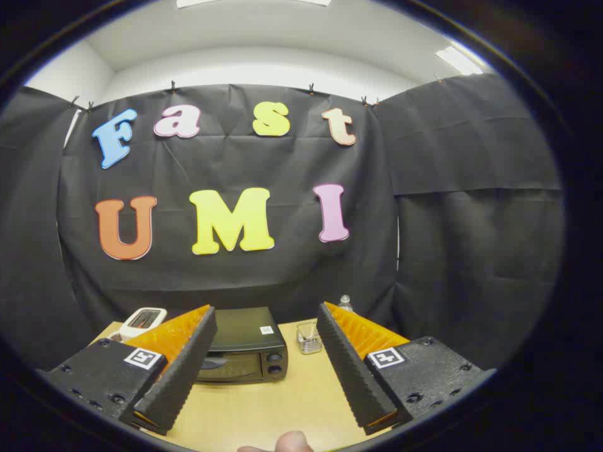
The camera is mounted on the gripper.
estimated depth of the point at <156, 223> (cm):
71.2
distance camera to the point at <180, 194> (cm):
76.8
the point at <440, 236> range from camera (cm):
88.2
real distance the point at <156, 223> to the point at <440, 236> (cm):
138.2
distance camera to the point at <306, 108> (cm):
102.5
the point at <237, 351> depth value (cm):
36.3
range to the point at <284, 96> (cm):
96.6
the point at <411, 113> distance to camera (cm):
89.6
